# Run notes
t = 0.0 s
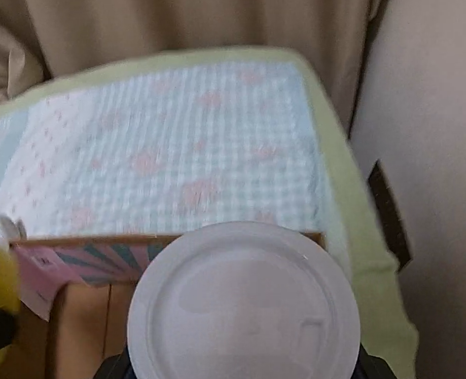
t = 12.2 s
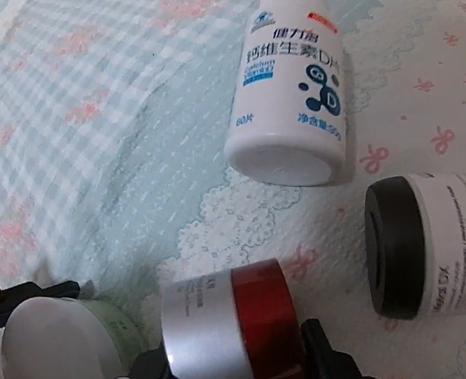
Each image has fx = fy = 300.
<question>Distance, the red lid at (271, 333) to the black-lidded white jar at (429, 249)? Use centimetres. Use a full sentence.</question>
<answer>As the crow flies, the red lid at (271, 333) to the black-lidded white jar at (429, 249) is 5.7 centimeters.</answer>
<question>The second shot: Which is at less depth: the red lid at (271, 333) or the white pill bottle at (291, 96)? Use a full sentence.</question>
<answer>Of the red lid at (271, 333) and the white pill bottle at (291, 96), the shallower in depth is the red lid.</answer>
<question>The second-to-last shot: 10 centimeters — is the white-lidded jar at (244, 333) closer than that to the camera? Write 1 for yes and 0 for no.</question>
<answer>1</answer>
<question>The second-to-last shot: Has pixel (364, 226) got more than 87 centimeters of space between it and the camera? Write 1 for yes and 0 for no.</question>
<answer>0</answer>
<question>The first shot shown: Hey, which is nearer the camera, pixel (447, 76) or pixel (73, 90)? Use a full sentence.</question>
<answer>When pixel (447, 76) and pixel (73, 90) are compared by distance to the camera, the closer is pixel (447, 76).</answer>
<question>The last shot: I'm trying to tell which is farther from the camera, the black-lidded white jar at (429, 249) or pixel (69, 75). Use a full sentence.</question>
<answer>Out of the black-lidded white jar at (429, 249) and pixel (69, 75), the one further from the camera is pixel (69, 75).</answer>
